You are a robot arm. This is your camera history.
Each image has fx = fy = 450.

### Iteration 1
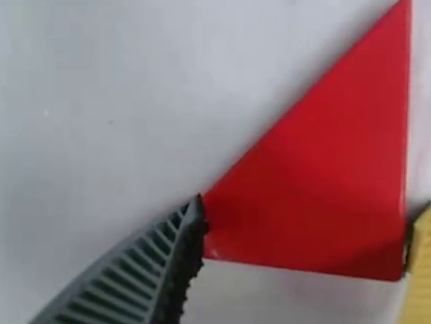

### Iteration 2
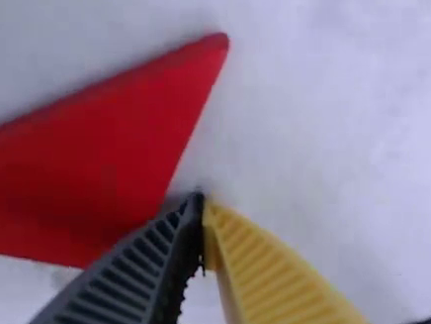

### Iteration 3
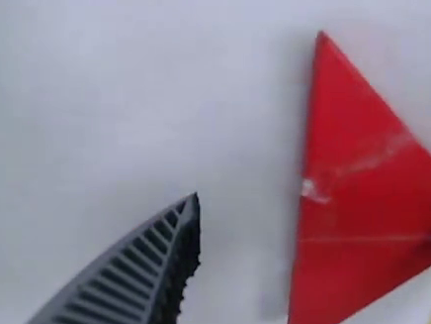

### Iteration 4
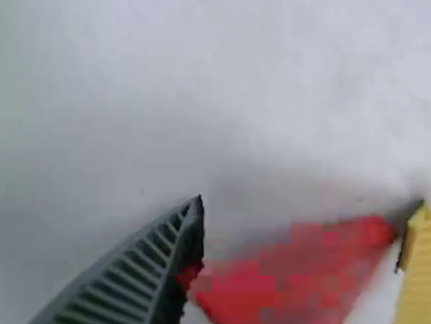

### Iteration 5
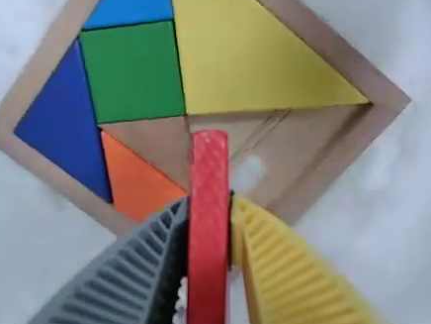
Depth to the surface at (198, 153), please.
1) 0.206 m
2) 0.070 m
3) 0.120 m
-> 3) 0.120 m
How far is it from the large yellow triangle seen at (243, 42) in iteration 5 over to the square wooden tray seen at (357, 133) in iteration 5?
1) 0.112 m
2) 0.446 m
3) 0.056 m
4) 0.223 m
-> 3) 0.056 m
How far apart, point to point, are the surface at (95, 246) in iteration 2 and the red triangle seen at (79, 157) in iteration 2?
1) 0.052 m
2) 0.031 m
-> 2) 0.031 m
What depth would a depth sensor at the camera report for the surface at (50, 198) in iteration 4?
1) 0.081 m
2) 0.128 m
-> 2) 0.128 m
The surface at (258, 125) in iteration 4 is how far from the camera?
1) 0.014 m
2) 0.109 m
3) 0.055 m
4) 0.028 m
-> 2) 0.109 m
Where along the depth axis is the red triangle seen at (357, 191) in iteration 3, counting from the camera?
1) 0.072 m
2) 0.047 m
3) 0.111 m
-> 3) 0.111 m
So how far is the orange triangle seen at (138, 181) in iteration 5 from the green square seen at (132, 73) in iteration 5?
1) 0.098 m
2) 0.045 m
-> 2) 0.045 m
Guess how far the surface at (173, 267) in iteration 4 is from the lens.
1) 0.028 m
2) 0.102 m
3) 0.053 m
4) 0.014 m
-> 2) 0.102 m
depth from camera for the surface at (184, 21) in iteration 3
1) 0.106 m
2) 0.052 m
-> 1) 0.106 m
